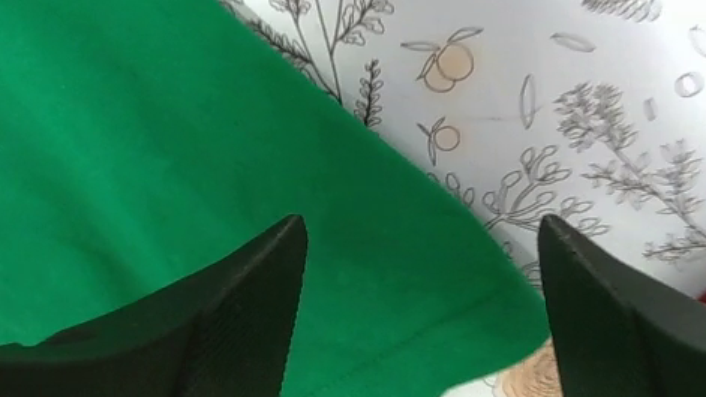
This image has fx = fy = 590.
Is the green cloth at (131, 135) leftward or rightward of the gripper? left
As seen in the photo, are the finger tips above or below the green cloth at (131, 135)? below
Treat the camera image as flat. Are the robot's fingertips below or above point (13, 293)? above
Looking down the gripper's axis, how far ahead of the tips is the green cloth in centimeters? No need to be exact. approx. 2 centimeters
